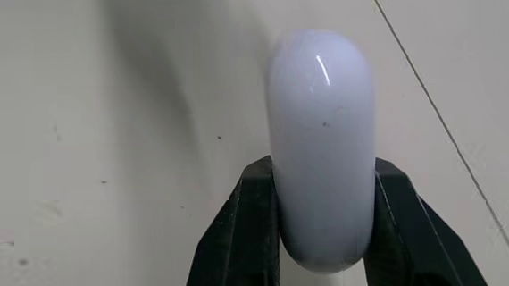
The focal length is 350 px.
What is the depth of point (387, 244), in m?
0.066
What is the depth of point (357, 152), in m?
0.067
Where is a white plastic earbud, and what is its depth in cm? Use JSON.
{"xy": [320, 84], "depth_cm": 6.4}
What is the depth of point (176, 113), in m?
0.179
